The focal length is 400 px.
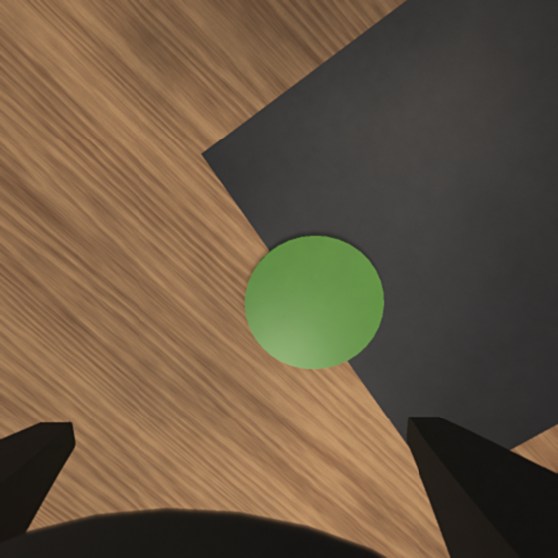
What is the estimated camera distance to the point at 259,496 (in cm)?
30.3

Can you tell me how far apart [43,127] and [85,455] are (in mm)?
229

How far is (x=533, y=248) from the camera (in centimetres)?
25.7

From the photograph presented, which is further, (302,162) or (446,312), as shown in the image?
(446,312)

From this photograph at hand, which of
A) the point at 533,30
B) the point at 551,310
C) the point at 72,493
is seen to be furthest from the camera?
the point at 72,493

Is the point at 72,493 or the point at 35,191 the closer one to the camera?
the point at 35,191

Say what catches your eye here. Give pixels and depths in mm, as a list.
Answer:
- coaster (314, 302): 263 mm

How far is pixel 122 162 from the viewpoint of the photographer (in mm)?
249

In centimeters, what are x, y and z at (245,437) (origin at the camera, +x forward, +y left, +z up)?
(29.2, 2.4, -11.5)

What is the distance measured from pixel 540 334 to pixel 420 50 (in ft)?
0.644

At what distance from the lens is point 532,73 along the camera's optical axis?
234mm

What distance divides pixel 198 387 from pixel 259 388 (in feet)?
0.140

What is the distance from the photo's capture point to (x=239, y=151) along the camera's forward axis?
24.6 cm

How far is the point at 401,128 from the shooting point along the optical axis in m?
0.242

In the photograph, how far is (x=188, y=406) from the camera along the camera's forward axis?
0.287m

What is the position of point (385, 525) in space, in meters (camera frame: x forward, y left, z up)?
(0.307, -0.081, -0.188)

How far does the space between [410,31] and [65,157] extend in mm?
218

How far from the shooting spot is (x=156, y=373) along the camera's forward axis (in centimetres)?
28.1
